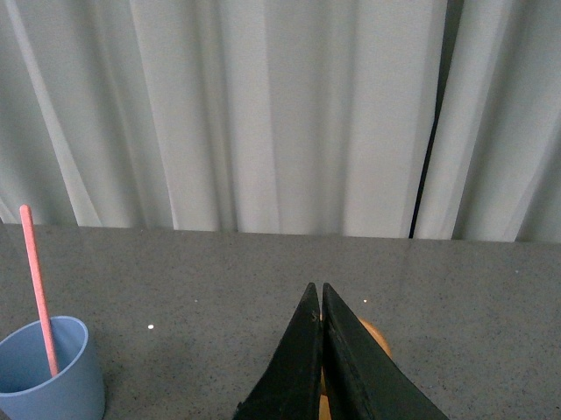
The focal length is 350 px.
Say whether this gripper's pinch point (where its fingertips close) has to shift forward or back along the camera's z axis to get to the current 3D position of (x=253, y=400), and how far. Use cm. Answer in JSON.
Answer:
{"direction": "back", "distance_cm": 4.1}

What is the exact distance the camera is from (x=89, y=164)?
604 mm

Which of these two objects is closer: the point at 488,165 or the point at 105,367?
the point at 105,367

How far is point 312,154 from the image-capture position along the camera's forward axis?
0.57 metres

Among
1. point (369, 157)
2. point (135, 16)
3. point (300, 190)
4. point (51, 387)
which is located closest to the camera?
point (51, 387)

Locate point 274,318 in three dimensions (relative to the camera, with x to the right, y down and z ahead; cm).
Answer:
(-0.8, 14.0, 46.9)

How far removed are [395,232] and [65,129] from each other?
590 mm

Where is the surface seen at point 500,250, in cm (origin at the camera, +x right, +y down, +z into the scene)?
(37.5, 6.2, 59.2)

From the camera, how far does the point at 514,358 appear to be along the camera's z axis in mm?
405

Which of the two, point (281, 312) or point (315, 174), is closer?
point (281, 312)

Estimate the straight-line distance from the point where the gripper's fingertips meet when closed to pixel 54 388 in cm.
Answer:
28.2

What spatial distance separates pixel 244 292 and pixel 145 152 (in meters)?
0.32

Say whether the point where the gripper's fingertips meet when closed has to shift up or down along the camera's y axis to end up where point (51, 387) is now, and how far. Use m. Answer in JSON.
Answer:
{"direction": "down", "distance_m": 0.114}

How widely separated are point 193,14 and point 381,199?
40.3 cm

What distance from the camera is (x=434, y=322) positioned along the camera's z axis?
1.500ft

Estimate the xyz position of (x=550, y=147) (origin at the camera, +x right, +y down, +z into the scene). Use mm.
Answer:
(407, -102, 522)

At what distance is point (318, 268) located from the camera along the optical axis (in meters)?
0.56

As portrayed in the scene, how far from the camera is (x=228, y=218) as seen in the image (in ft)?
2.22

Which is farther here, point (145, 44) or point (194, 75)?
point (194, 75)

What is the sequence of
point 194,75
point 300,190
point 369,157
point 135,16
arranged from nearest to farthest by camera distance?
point 135,16 → point 194,75 → point 369,157 → point 300,190

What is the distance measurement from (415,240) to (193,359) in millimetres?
425

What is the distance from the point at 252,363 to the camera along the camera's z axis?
407 mm

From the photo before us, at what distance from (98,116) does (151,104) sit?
10.7cm

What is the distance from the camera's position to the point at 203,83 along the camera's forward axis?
534 mm

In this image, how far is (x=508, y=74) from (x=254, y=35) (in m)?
0.38

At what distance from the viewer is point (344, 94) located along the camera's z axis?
0.52 m

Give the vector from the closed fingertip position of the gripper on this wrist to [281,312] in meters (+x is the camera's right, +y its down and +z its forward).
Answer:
(-0.006, 0.112, 0.377)
